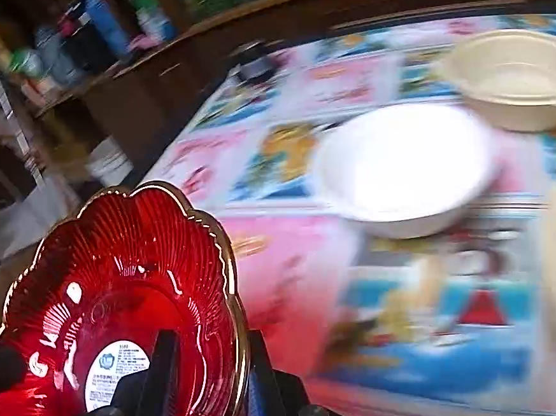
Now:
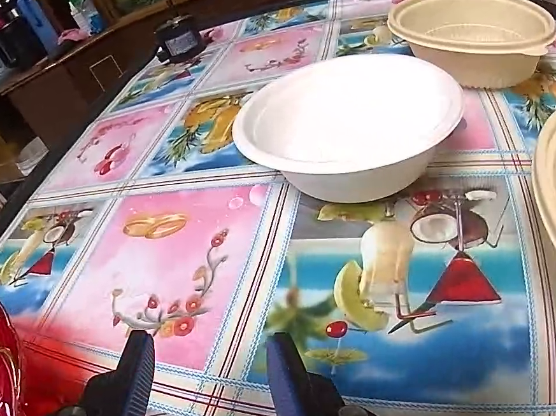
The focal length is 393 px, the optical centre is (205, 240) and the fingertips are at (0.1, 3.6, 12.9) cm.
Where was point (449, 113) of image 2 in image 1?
[483, 170]
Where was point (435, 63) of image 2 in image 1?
[479, 111]
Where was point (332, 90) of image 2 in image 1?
[391, 136]
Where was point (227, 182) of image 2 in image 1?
[301, 212]
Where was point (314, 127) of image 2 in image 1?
[376, 173]
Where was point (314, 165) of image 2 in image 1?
[375, 214]
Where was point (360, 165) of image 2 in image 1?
[411, 213]
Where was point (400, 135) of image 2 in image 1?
[444, 185]
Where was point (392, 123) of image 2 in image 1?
[440, 167]
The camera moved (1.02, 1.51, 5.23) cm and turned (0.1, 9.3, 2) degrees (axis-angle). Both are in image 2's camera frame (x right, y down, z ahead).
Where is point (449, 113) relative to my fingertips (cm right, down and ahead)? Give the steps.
In image 1: (483, 170)
Lens distortion: too large to triangulate
Depth ~ 15.7 cm
Right of the camera ~ 11.8 cm
Down from the camera ~ -6.2 cm
Offset = (right, down, depth) - fingertips = (11.8, -6.2, 15.7) - (0.1, 3.6, 12.9) = (11.7, -9.8, 2.8) cm
Is that point where the fingertips would close? no
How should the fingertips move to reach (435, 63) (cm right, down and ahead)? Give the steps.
In image 1: (479, 111)
Lens distortion: significant, but it mostly cancels in the depth
With the camera's turn undone = (479, 111) rotated by (-0.1, -9.3, -2) degrees = (389, 116)
Parallax in y = 116 - 63 = 53 px
Pixels from centre = 116 - 240 = -124 px
Depth = (focal length * move down - pixels from centre * move ahead) / parallax = (393 * 1.51 - (-124) * 5.23) / 53 = (593.43 - (-648.52)) / 53 = 1241.95 / 53 = 23.4 cm
Right of the camera ~ 17.2 cm
Down from the camera ~ -13.2 cm
Offset = (right, down, depth) - fingertips = (17.2, -13.2, 23.4) - (0.1, 3.6, 12.9) = (17.1, -16.8, 10.5) cm
Is that point where the fingertips would close? no
